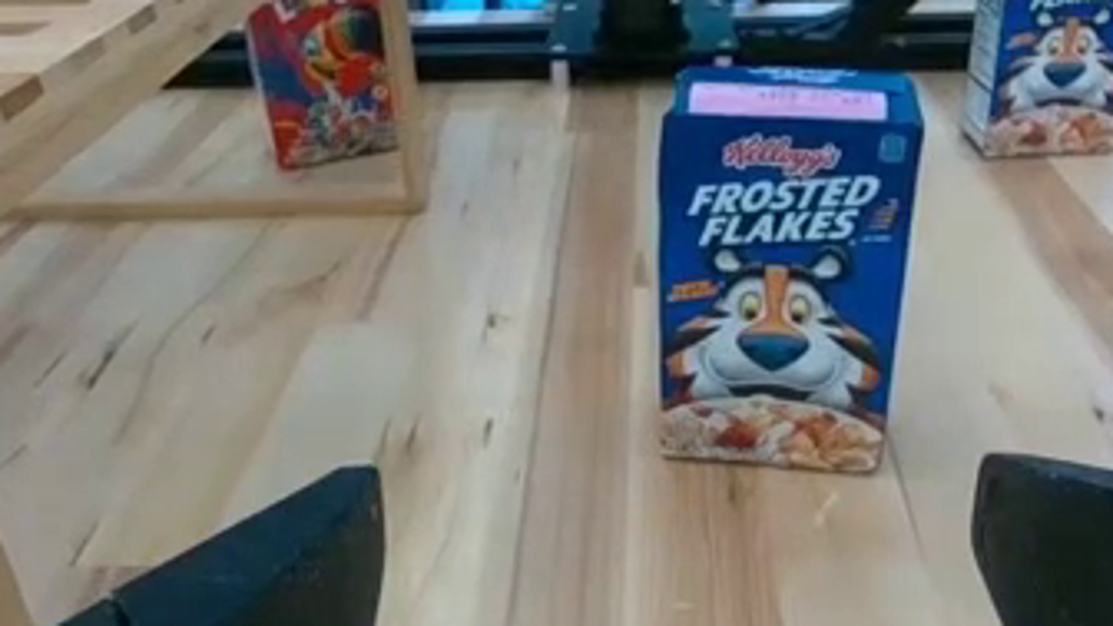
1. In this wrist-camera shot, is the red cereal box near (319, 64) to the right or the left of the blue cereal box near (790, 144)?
left
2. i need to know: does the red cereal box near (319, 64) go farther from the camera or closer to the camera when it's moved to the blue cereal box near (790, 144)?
closer
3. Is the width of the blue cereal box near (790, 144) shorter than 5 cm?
nope
